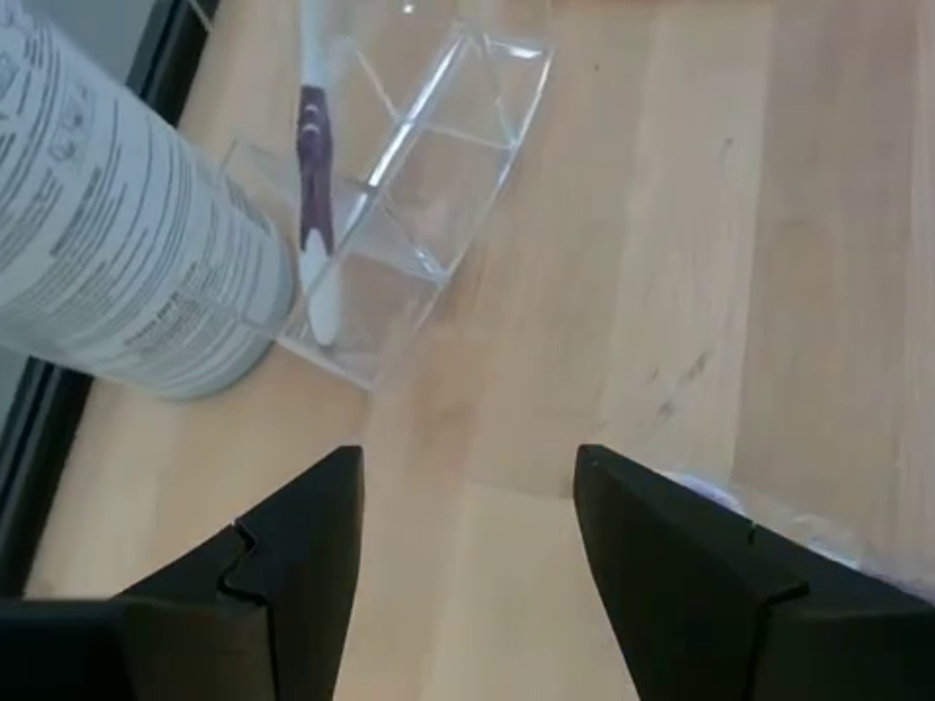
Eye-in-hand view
Prompt: how far ahead of the gripper tips is the white-lidded jar near (x=16, y=195) along its axis
(in millimeters) Just the number.
Response: 80

Prompt: how far ahead of the gripper tips is the purple-handled toothbrush near (x=316, y=195) along its axis
(in millimeters) Just the number.
Response: 120

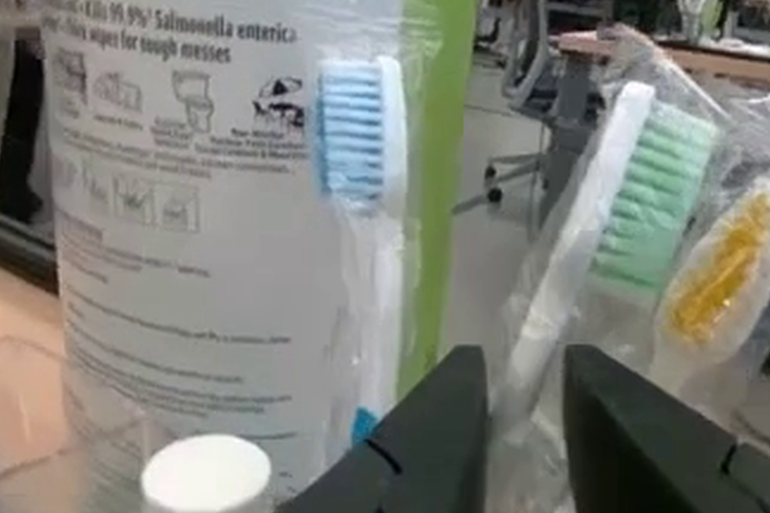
Prompt: how far ahead of the gripper tips is the green-headed brush near (x=647, y=193) along its axis
(in millimeters) Just the number.
Response: 5

